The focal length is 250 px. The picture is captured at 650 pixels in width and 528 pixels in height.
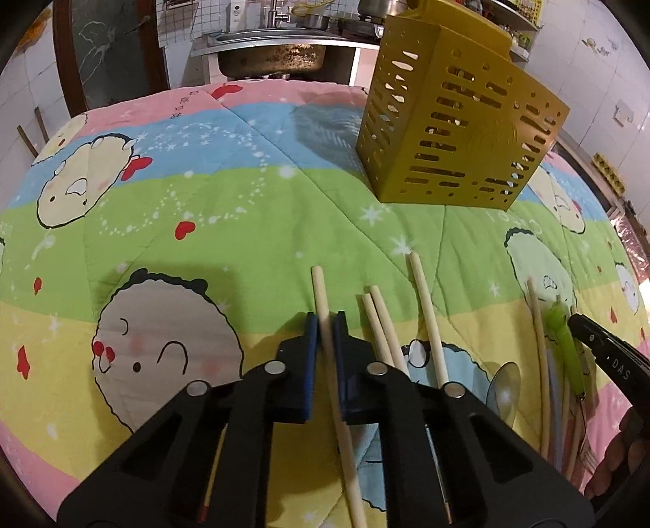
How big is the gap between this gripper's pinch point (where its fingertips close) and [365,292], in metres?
0.028

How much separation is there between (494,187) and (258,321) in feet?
0.685

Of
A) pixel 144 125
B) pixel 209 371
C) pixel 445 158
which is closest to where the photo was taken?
pixel 209 371

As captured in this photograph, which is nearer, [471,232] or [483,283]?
[483,283]

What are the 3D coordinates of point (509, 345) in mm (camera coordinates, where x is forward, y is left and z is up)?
(123, -119, -56)

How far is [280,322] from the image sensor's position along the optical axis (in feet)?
0.396

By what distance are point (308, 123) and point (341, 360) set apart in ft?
0.694

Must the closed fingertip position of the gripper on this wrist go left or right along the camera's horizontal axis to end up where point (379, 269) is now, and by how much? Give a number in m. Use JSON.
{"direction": "right", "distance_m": 0.032}

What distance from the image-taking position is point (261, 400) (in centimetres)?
6.2

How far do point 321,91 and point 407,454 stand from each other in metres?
0.337

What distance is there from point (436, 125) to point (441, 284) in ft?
0.320

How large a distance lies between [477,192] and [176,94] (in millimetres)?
384

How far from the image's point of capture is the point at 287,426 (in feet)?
0.310

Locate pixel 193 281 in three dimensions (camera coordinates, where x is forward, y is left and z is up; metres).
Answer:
(0.125, 0.073, -0.012)

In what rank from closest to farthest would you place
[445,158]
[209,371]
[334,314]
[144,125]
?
[209,371] < [334,314] < [445,158] < [144,125]

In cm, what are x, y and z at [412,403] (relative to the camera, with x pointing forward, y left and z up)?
(6.1, -2.5, -4.2)

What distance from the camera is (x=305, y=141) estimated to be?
0.197 m

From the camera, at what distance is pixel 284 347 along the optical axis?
0.307ft

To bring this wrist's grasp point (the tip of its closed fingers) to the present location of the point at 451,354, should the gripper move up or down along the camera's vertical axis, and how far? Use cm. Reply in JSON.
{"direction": "down", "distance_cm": 1.8}

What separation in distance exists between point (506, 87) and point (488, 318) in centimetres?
14.8

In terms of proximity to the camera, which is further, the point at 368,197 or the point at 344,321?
the point at 368,197

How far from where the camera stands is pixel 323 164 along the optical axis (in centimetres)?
18.4

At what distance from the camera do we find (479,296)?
0.140 m

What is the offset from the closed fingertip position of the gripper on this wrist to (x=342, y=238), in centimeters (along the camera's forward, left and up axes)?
(2.1, -1.1, 4.7)

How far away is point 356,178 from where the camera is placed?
18.0 centimetres

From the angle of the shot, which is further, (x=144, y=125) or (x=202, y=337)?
(x=144, y=125)

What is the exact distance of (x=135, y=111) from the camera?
0.221 metres
